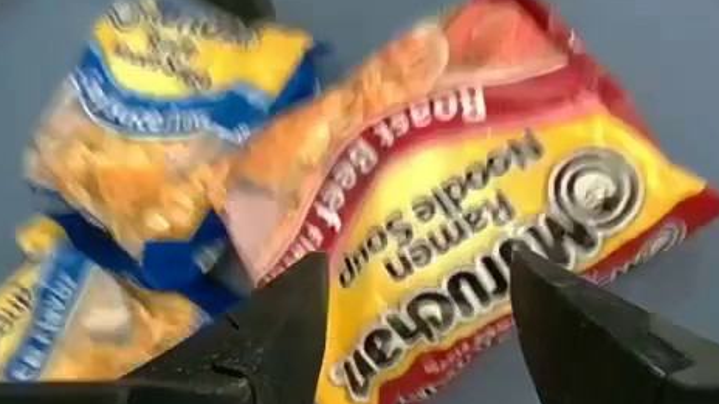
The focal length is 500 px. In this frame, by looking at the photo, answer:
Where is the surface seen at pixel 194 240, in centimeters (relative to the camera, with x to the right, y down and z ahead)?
(-6.0, 1.4, 18.9)

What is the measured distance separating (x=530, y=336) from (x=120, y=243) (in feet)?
0.521

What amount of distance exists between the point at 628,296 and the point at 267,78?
0.146 m

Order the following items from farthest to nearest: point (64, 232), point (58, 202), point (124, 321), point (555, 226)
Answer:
point (58, 202)
point (64, 232)
point (124, 321)
point (555, 226)

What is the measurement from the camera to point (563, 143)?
0.138m

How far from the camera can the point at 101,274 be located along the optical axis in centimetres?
19.6

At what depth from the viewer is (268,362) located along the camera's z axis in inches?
2.62

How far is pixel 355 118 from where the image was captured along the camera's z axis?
0.526ft

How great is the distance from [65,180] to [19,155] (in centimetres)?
9.2

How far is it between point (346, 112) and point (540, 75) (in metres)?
0.061

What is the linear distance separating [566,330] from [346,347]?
0.075m

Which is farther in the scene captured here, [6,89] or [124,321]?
[6,89]

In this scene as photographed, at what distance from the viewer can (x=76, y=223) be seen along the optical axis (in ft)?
0.717

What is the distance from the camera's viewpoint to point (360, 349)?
0.463ft

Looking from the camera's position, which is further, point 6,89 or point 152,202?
point 6,89

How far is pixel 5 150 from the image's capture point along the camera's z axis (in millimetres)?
286

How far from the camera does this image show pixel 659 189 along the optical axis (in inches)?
5.16

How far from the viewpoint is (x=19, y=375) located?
0.620 ft

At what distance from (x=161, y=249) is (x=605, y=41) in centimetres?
17.6

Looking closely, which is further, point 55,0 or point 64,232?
point 55,0

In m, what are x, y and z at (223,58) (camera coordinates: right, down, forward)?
(-0.053, -0.057, 0.201)

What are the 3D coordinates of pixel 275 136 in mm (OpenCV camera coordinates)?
(-28, -22, 171)

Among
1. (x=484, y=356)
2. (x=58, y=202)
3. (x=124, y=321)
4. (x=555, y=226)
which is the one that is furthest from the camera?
(x=58, y=202)
